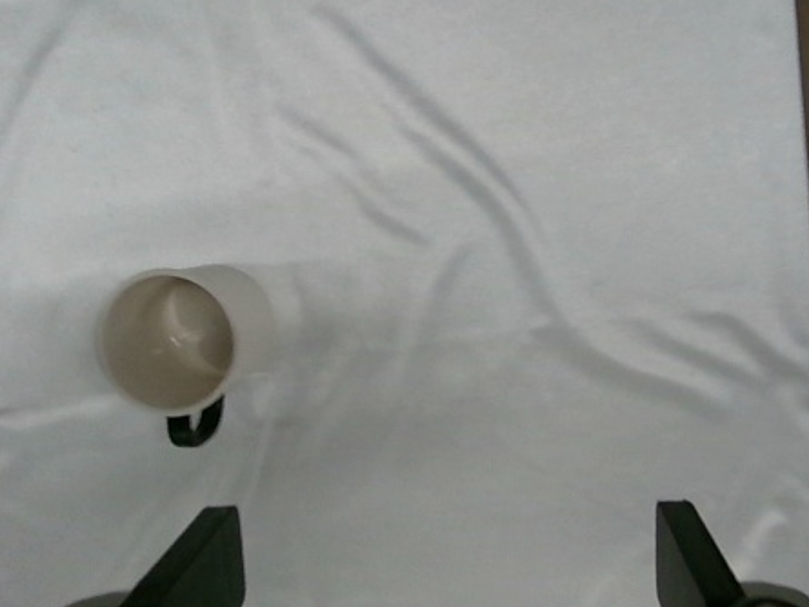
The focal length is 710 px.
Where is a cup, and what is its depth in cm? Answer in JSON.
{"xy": [180, 331], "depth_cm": 52.7}
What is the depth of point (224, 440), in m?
0.535
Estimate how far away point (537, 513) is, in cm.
53.8
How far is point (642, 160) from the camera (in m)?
0.515
